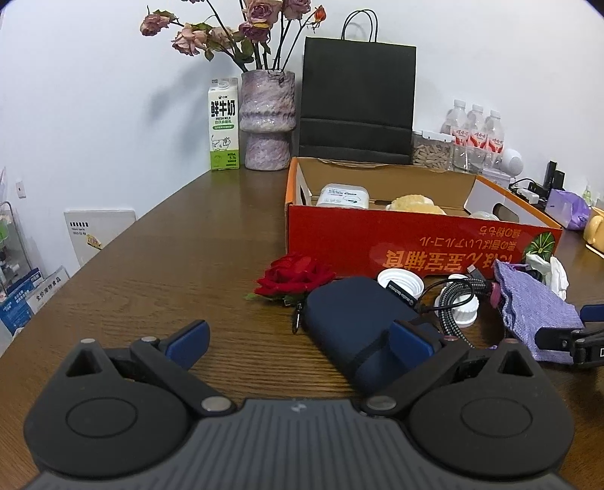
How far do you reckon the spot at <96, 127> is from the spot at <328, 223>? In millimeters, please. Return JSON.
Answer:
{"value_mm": 980}
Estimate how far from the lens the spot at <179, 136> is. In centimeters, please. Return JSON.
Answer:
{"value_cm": 73.7}
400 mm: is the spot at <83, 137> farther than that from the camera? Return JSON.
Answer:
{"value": true}
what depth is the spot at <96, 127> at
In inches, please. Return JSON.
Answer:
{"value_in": 28.5}
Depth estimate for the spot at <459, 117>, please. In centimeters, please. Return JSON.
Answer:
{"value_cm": 60.2}
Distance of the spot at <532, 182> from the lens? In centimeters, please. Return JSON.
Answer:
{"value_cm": 65.1}
